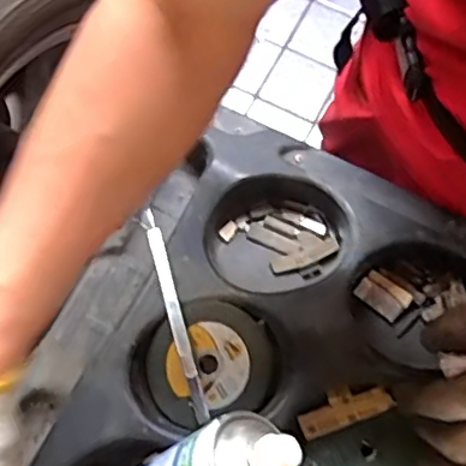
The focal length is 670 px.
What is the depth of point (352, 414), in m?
0.51
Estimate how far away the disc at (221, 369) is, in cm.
52.6
